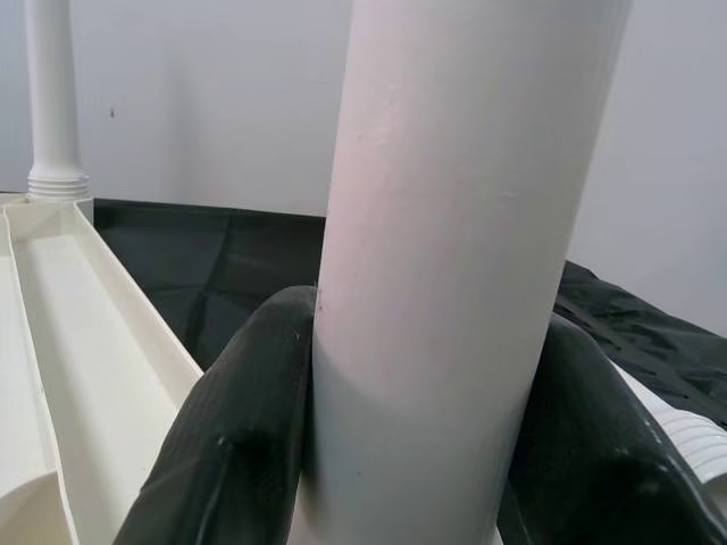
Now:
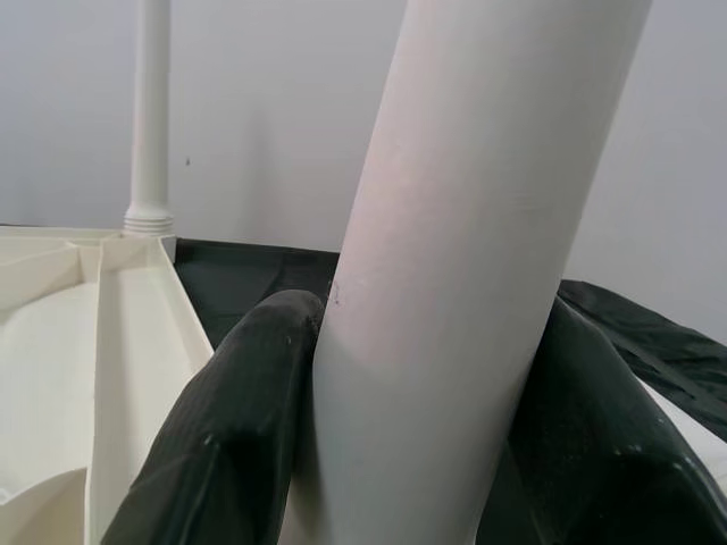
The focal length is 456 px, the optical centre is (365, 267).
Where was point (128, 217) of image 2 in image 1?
[33, 179]
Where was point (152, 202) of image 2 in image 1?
[61, 162]
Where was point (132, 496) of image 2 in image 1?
on the gripper
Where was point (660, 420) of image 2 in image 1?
on the gripper
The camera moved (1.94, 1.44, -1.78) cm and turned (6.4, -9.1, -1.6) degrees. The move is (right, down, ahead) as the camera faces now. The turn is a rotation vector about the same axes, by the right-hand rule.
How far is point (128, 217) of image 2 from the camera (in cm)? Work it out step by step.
In image 1: (33, 179)
Lens distortion: small
Corrected for the turn = (33, 179) rotated by (-6.4, 9.1, 1.6) degrees = (139, 229)
Disparity in y = 229 - 217 = 12 px
Pixels from centre = 229 - 267 = -38 px
Depth = (focal length * move down - pixels from centre * move ahead) / disparity = (456 * 1.44 - (-38) * (-1.78)) / 12 = (656.64 - 67.64) / 12 = 589 / 12 = 49.1 cm
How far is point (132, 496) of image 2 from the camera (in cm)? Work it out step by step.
In image 1: it moves with the camera, so can't triangulate
Depth ~ 5.6 cm
